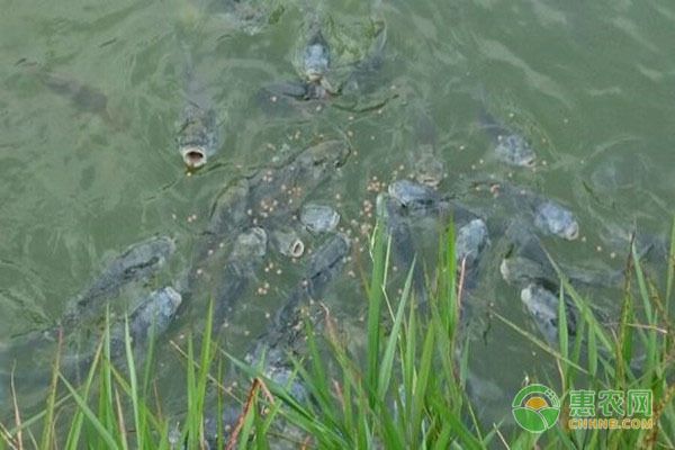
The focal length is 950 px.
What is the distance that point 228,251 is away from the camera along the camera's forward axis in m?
4.63

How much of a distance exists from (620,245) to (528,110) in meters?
0.95

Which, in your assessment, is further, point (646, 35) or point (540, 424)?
point (646, 35)

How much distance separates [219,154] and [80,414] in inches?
97.4

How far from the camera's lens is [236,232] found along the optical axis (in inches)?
184

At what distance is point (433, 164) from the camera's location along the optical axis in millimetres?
4887

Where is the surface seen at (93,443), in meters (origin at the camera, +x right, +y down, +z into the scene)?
(-0.73, 0.66, 2.86)

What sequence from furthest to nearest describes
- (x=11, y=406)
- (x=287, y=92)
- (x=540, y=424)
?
(x=287, y=92) > (x=11, y=406) > (x=540, y=424)

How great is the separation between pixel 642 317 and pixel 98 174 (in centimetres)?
284

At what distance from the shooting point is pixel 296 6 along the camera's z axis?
557 centimetres

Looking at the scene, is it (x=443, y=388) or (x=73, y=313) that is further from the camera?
(x=73, y=313)

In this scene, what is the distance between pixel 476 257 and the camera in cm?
459

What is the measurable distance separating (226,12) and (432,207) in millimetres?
1777

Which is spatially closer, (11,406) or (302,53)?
(11,406)

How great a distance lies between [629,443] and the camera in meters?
2.75

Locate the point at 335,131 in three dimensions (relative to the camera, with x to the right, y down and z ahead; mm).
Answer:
(-9, -501, 5059)

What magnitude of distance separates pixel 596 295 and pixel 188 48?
264cm

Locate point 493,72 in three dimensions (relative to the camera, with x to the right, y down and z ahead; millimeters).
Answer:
(877, -858, 5344)

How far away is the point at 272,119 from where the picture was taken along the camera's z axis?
16.9 ft

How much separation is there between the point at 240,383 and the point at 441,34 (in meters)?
2.43

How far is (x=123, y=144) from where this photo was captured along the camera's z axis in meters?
5.10

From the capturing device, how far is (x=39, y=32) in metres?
5.50

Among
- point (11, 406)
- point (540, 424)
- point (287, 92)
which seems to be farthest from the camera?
point (287, 92)
